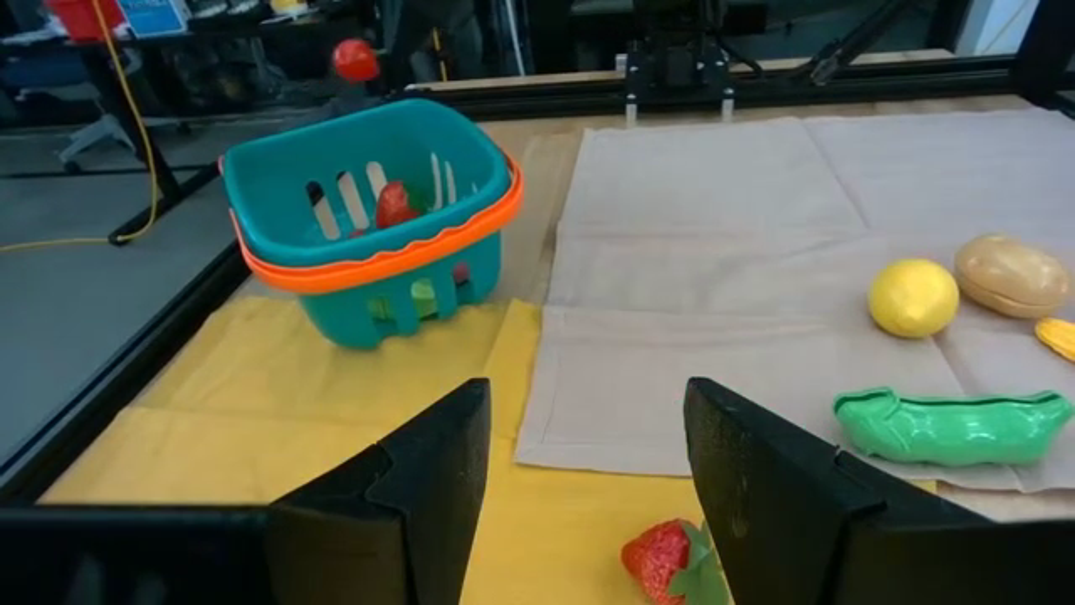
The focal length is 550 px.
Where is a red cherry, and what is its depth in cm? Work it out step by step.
Location: (356, 64)
Edges: (333, 60), (377, 60)
Apparent span = 377 − 333 = 44 px
Real span ≈ 2.7 cm
Depth = focal length × real span ÷ apparent span = 550 × 2.7 ÷ 44 = 33.8 cm
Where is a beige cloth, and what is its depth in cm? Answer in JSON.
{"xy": [736, 224], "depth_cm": 42.7}
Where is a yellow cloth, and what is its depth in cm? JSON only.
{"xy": [266, 404], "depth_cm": 32.6}
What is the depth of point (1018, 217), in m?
0.393
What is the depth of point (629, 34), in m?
0.885
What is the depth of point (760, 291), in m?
0.359
